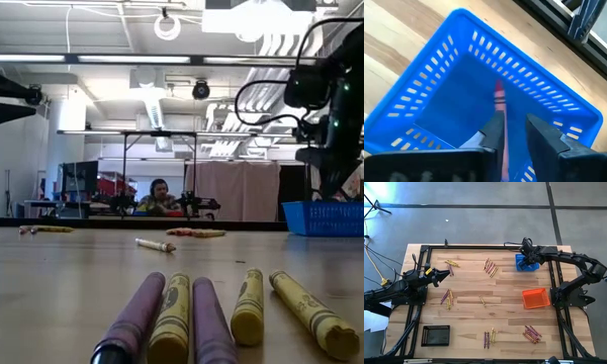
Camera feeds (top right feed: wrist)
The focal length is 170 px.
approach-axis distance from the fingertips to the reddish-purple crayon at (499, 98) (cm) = 6.3
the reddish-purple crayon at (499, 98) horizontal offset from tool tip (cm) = 1.5 to the left
